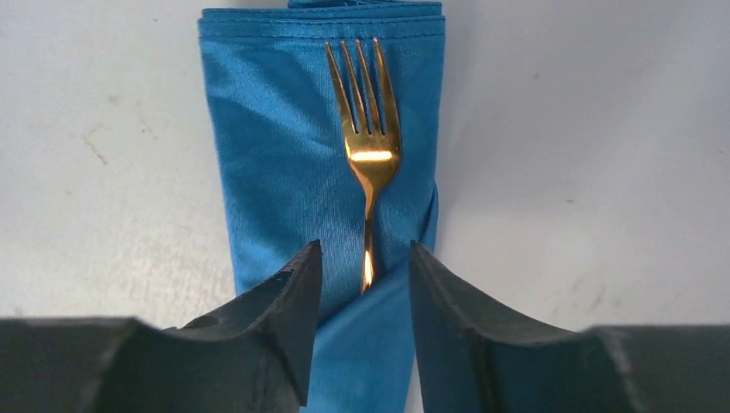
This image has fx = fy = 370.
Operator: Now find how far the gold fork at (370,155) is from the point at (261,165).
[a] 0.121 metres [b] 0.046 metres [c] 0.075 metres
Robot: [b] 0.046 metres
Operator: I'm wondering how far the point at (244,198) is from the narrow folded blue napkin at (275,172).
[a] 0.157 metres [b] 0.037 metres [c] 0.018 metres [d] 0.076 metres
Robot: [c] 0.018 metres
Operator: 0.2 metres: is the narrow folded blue napkin at (275,172) farther than that from the camera?
[a] Yes [b] No
Robot: [b] No
Operator: What distance separates the point at (20,126) from the point at (342,275)?
[a] 0.039 metres [b] 0.163 metres [c] 0.062 metres [d] 0.101 metres
Robot: [b] 0.163 metres
Operator: Say the depth of the gold fork at (370,155).
[a] 0.149 metres [b] 0.087 metres [c] 0.254 metres
Robot: [a] 0.149 metres
